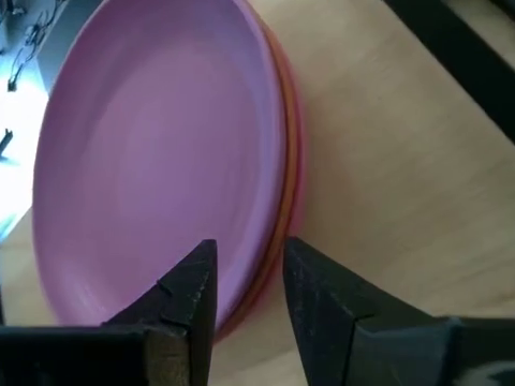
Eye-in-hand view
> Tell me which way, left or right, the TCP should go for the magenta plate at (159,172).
left
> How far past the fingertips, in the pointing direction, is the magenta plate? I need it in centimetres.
10.1 centimetres
